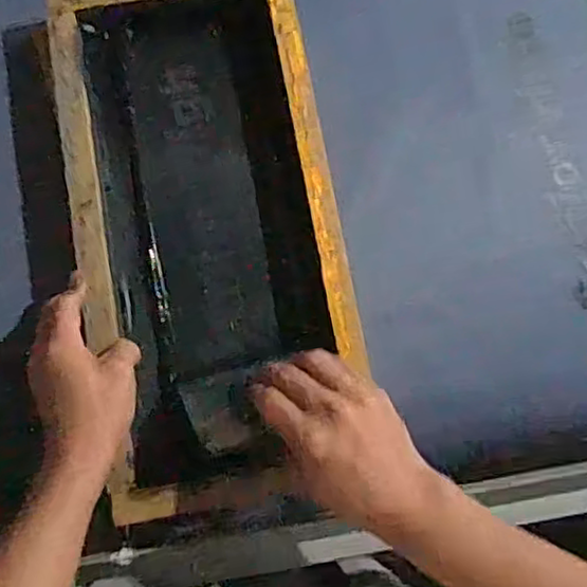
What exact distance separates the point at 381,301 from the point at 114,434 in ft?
1.02

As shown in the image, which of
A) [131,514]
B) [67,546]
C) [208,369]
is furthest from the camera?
[208,369]

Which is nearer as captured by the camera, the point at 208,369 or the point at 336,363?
the point at 336,363

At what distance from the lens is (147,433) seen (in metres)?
0.56

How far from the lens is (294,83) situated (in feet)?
1.99

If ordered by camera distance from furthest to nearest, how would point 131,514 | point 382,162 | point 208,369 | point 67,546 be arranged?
point 382,162, point 208,369, point 131,514, point 67,546

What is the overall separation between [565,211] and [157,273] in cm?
36.0

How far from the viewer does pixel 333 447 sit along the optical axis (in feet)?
1.52

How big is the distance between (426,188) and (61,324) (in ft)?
1.18

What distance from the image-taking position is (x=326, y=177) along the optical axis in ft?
1.96

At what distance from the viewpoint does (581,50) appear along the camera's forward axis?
2.315 feet

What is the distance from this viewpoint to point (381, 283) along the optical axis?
0.70 meters

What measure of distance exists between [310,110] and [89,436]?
1.062ft

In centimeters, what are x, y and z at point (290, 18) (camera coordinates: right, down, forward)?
(-0.5, -24.0, 61.7)

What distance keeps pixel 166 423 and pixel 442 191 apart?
0.33 m

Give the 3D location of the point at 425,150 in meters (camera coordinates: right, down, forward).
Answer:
(0.115, -0.130, 0.666)

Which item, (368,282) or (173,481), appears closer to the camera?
(173,481)

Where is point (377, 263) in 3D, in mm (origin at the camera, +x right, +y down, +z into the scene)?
(75, -29, 693)

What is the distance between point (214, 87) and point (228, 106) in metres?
0.02

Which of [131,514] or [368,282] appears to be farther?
[368,282]

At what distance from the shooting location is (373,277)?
696mm

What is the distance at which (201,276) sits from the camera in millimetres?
599

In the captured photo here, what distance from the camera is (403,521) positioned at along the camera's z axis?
1.540 feet
